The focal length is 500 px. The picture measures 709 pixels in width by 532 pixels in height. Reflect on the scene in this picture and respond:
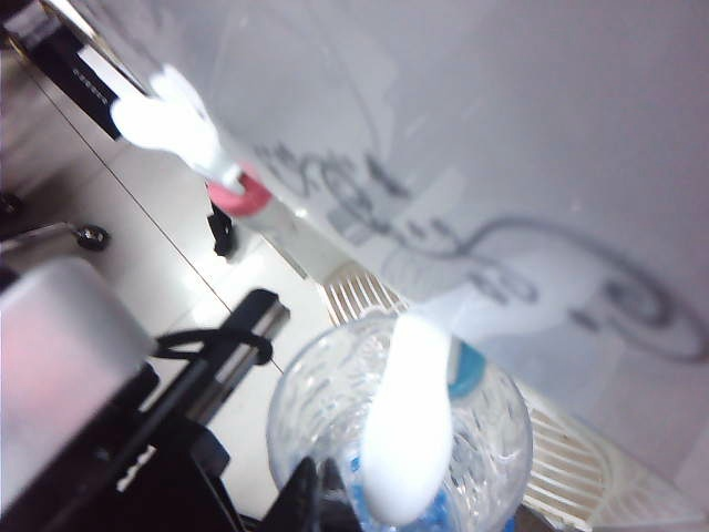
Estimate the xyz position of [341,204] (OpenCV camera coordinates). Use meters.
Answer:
(-0.003, -0.010, 0.087)

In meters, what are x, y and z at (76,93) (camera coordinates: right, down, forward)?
(-0.786, -0.473, 1.401)

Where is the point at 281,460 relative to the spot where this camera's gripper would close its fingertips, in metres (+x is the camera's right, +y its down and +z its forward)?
(-0.014, 0.019, 0.049)

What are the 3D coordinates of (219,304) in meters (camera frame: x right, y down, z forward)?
(-0.330, 0.093, 1.181)

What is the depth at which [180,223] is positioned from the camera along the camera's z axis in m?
1.32

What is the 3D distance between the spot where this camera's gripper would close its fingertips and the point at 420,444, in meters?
0.03

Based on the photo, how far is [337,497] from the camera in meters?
0.08

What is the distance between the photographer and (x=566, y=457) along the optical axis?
27.6cm

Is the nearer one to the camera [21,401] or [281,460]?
[21,401]

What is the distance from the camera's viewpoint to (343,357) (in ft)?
0.59

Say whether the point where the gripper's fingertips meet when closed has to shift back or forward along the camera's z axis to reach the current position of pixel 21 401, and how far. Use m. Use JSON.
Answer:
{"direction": "back", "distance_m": 0.023}

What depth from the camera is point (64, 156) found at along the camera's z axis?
5.196 feet

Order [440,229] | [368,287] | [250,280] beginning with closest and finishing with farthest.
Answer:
[440,229]
[368,287]
[250,280]

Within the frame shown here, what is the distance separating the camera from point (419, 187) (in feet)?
0.19

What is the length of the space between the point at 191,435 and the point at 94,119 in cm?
159.7

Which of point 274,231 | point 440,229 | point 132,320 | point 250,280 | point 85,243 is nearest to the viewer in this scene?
point 440,229

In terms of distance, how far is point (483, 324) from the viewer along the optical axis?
0.08 metres

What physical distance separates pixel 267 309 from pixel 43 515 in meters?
0.08

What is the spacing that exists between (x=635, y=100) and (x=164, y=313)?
1.29m

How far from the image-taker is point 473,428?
0.15m

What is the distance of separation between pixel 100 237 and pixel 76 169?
32.7 centimetres

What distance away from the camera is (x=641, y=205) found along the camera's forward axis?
0.109 feet

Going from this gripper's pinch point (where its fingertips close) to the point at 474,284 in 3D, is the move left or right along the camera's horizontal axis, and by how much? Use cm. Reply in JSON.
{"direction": "right", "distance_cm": 2.5}

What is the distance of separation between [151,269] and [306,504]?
1.31 m

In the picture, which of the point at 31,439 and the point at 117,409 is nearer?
the point at 31,439

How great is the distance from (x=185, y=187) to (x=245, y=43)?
1399 mm
